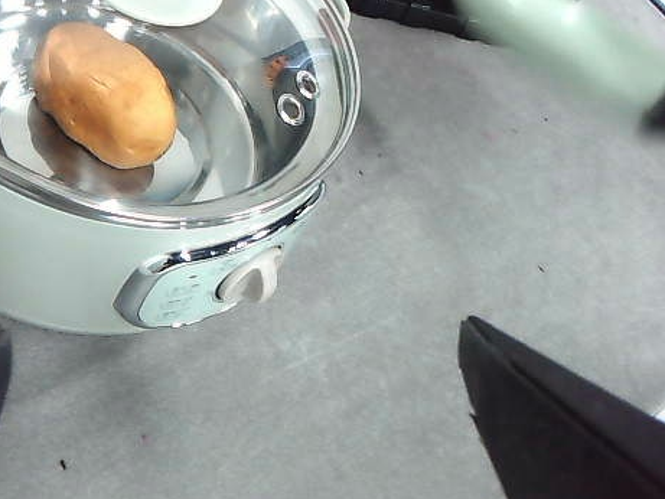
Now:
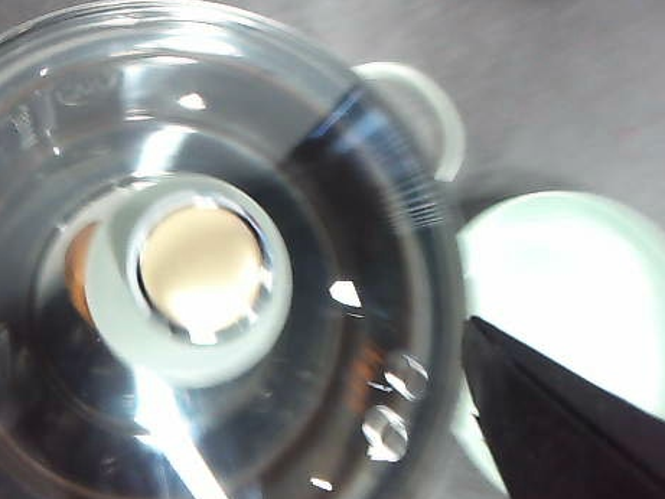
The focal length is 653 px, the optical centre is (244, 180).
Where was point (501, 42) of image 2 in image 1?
[389, 61]
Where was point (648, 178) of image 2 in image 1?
[508, 169]
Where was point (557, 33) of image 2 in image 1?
[431, 65]
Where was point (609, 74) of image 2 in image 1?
[472, 98]
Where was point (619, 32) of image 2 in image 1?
[478, 74]
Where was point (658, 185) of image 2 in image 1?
[517, 176]
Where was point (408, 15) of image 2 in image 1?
hidden
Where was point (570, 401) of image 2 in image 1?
on the gripper
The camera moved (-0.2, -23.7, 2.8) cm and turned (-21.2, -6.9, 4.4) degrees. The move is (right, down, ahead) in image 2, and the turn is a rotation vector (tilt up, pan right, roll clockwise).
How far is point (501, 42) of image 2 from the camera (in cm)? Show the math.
In image 1: (389, 61)
Lens distortion: small
Without the rotation = (389, 61) rotated by (21.2, 6.9, -4.4) degrees = (484, -249)
Parallax in y = -249 - 42 = -291 px
Pixels from centre = -249 - 180 = -429 px
Depth = (focal length · move down - pixels from centre · move ahead) / parallax = (653 · (-23.7) - (-429) · 2.8) / (-291) = (-15476.1 - (-1201.2)) / (-291) = -14274.9 / (-291) = 49.1 cm
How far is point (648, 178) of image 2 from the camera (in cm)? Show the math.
In image 1: (508, 169)
Lens distortion: small
Without the rotation = (508, 169) rotated by (21.2, 6.9, -4.4) degrees = (622, -123)
Parallax in y = -123 - 178 = -301 px
Pixels from centre = -123 - 180 = -303 px
Depth = (focal length · move down - pixels from centre · move ahead) / parallax = (653 · (-23.7) - (-303) · 2.8) / (-301) = (-15476.1 - (-848.4)) / (-301) = -14627.7 / (-301) = 48.6 cm
